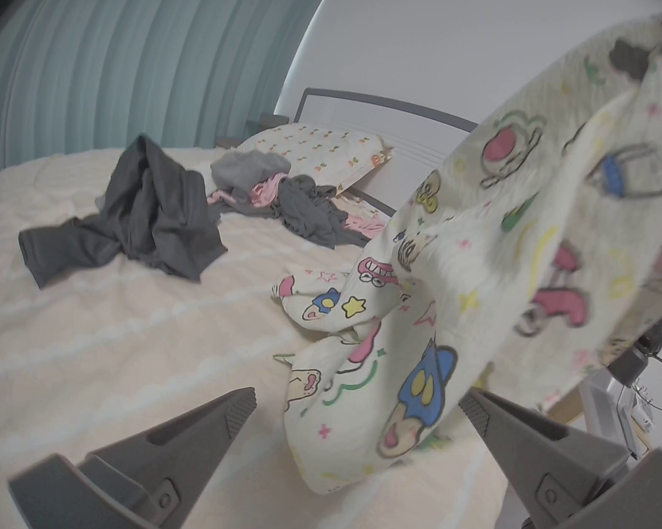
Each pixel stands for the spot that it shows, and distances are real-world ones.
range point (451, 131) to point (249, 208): 28.5 in
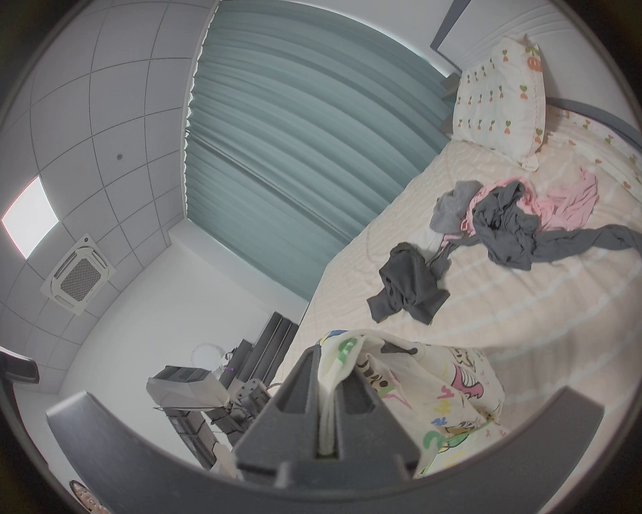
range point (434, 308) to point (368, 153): 52.5 in
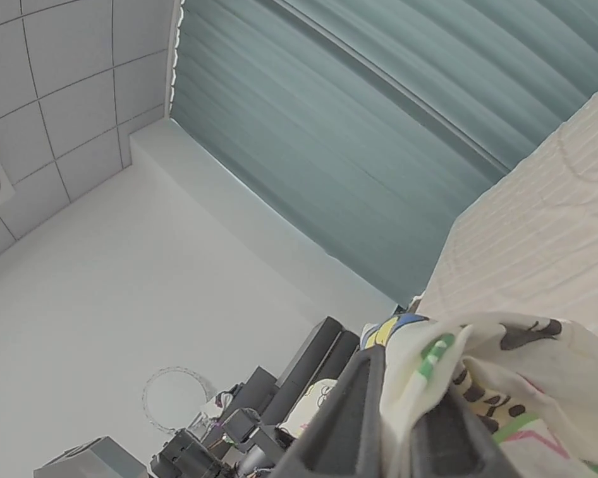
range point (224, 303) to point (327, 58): 81.8 in
